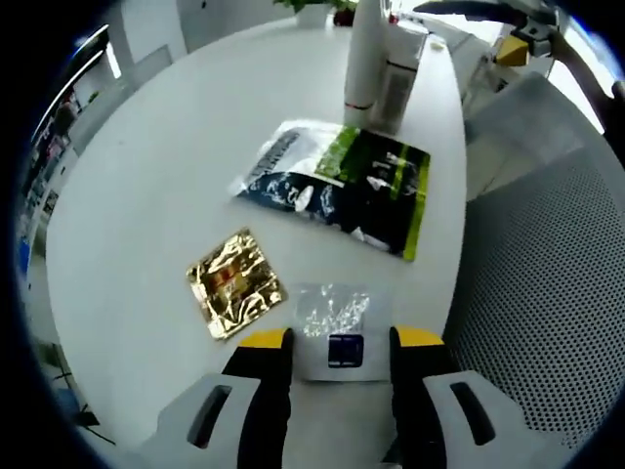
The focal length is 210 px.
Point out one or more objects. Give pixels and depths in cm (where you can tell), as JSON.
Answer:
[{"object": "crumpled gold foil packet", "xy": [231, 284], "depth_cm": 13.2}, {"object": "desk", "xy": [166, 166], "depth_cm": 17.7}, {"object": "small clear sachet", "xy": [332, 327]}, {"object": "grey mesh chair", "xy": [547, 283]}]

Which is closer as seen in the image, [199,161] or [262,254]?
[262,254]

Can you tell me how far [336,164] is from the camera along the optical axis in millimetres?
170

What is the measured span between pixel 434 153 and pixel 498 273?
13.6 centimetres

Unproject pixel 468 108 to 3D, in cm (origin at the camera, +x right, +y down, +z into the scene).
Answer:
(132.8, -129.3, 140.2)

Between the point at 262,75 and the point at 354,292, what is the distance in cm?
37.1

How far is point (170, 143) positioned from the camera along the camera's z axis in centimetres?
19.3

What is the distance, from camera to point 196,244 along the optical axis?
0.14 metres

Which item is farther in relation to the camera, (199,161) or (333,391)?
(199,161)

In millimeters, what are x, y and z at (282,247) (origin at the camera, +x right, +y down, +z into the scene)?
(-36, 5, 144)

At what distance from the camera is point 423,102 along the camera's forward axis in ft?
0.77

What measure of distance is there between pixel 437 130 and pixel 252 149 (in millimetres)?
218

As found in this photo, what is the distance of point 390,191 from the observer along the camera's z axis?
0.533ft

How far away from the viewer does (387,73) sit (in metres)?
0.13

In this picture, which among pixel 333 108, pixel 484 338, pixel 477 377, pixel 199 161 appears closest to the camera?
pixel 477 377

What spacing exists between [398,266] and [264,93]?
0.28m

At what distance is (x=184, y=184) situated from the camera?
0.543 ft

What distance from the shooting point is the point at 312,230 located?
0.15 metres
